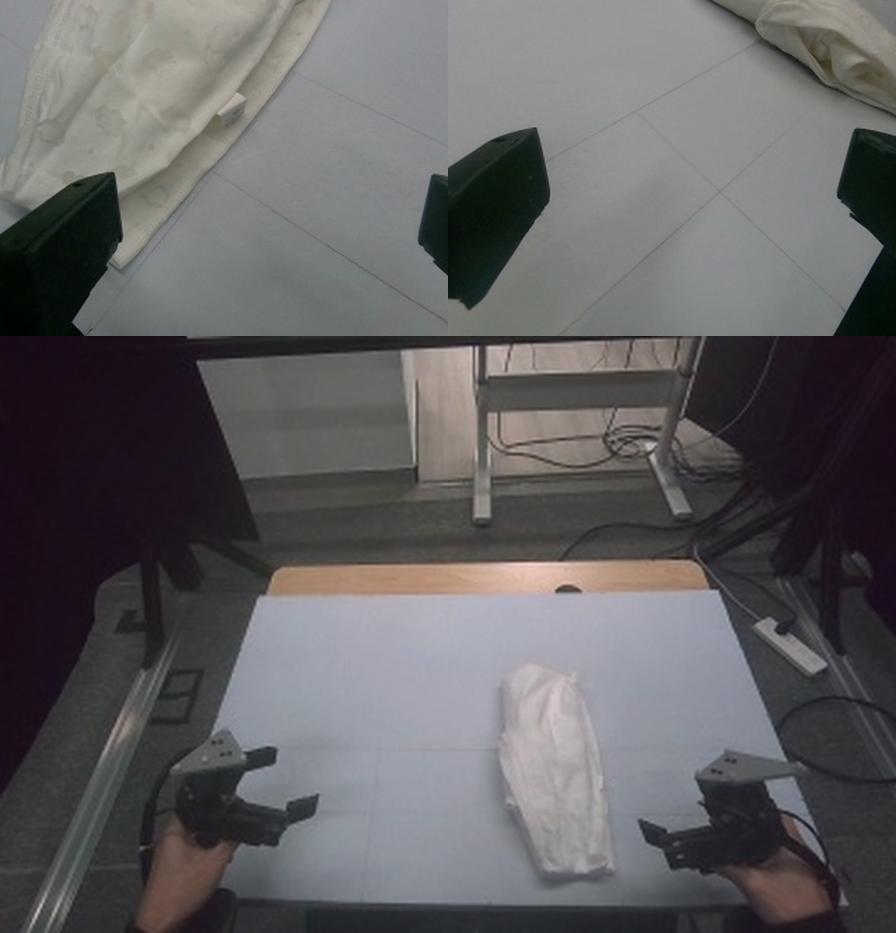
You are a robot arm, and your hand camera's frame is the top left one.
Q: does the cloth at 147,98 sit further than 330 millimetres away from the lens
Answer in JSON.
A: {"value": false}
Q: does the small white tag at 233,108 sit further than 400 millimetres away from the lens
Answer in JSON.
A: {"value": false}
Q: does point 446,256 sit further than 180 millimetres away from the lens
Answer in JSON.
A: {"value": false}
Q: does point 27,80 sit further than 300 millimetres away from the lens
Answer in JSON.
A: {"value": false}
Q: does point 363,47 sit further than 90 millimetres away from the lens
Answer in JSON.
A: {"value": true}
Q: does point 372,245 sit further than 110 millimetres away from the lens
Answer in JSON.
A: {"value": true}
